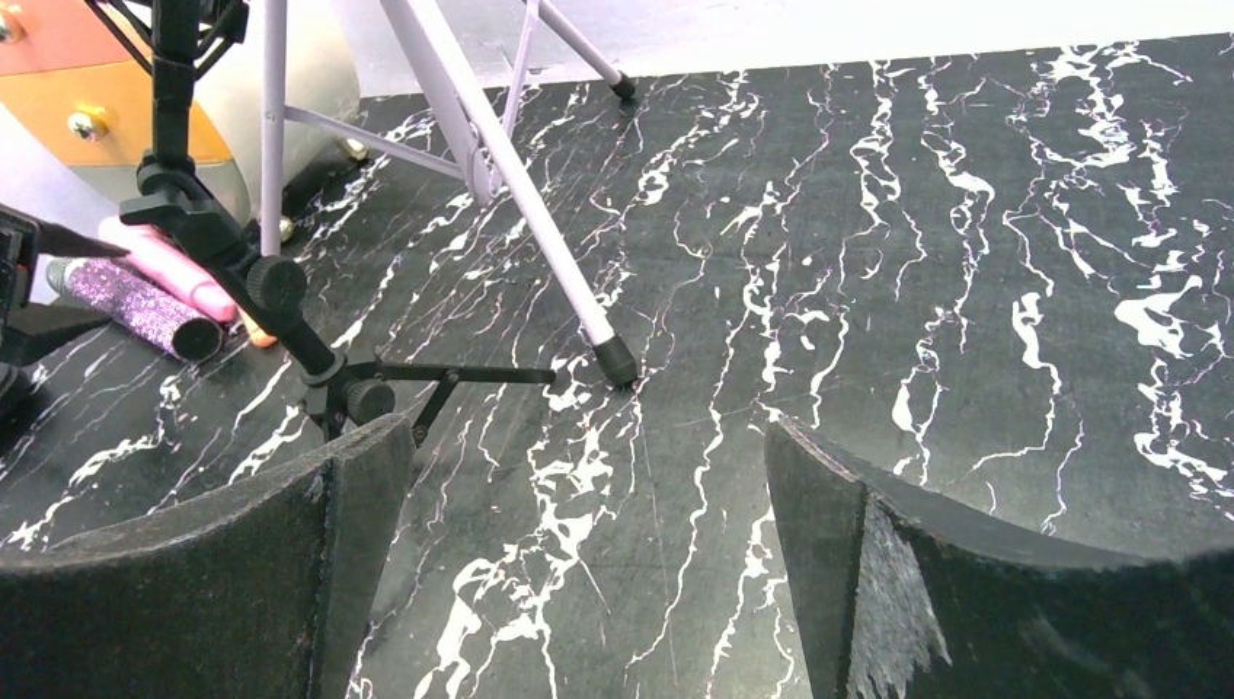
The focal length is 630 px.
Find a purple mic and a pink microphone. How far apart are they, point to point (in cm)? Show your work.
Purple mic: pixel (96, 283), depth ≈ 49.9 cm
Pink microphone: pixel (156, 258), depth ≈ 51.0 cm
Gap across the image ≈ 4.5 cm
Depth gap = 51.0 − 49.9 = 1.1 cm
Straight-line distance = √(gap across the image² + depth gap²) = √(4.5² + 1.1²) = 4.6 cm
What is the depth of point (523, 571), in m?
0.303
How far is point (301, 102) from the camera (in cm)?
53.5
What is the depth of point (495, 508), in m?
0.330
